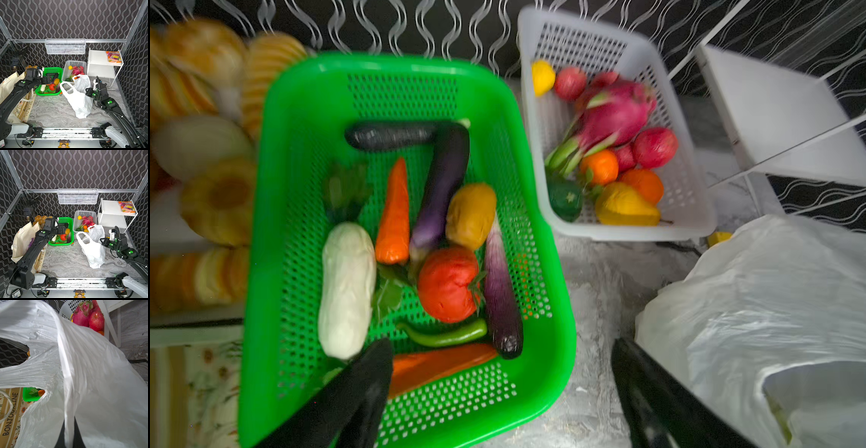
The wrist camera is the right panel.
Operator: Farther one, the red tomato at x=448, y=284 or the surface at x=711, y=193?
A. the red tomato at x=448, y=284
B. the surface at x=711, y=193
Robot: B. the surface at x=711, y=193
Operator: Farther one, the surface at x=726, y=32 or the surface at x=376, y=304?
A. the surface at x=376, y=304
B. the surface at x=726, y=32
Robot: B. the surface at x=726, y=32
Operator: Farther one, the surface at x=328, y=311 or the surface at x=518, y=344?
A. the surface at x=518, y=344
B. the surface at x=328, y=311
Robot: A. the surface at x=518, y=344
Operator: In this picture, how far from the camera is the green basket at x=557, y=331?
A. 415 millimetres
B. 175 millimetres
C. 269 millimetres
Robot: C. 269 millimetres
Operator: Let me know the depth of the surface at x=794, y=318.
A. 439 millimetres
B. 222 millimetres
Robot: B. 222 millimetres
